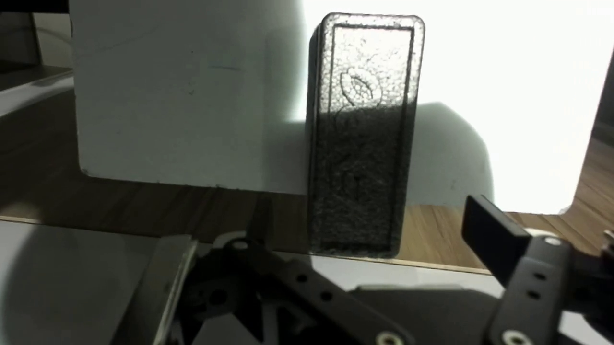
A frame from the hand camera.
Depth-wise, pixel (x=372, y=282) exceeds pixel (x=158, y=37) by 0.185 meters.
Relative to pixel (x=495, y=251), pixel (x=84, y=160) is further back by 0.083 meters.
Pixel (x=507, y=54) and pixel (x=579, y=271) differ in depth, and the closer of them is pixel (x=579, y=271).
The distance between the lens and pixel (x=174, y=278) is 0.095 meters.
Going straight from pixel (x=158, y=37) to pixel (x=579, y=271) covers 0.218 meters.
